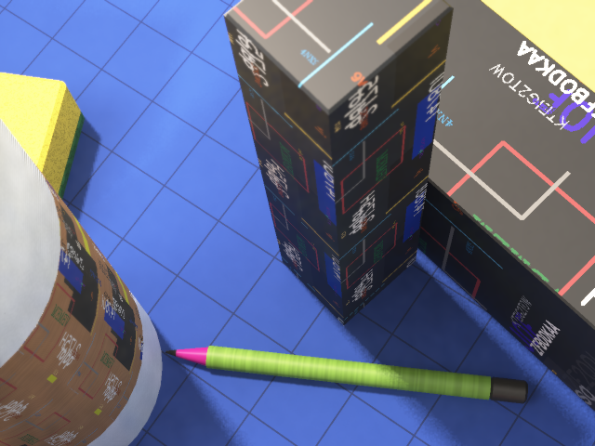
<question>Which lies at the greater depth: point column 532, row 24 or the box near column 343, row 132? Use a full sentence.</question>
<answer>Out of point column 532, row 24 and the box near column 343, row 132, the one further from the camera is point column 532, row 24.</answer>
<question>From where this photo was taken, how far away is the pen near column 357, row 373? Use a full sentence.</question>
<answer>The picture puts the pen near column 357, row 373 at a depth of 41.9 centimeters.</answer>
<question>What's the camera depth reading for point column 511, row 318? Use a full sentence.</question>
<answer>The distance between the lens and point column 511, row 318 is 41.3 centimeters.</answer>
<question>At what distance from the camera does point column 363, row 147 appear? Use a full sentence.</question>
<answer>Point column 363, row 147 sits 28.3 centimeters from the camera.</answer>
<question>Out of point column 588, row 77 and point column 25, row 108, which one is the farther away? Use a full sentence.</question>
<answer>Looking at point column 588, row 77 and point column 25, row 108, the one further back is point column 588, row 77.</answer>
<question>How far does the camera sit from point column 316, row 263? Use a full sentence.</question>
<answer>Point column 316, row 263 appears at a camera distance of 38.7 centimeters.</answer>
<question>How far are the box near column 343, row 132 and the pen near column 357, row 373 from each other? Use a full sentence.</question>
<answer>The distance separating the box near column 343, row 132 and the pen near column 357, row 373 is roughly 17.7 centimeters.</answer>
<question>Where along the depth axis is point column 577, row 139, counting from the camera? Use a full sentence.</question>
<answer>Point column 577, row 139 appears at a camera distance of 37.5 centimeters.</answer>
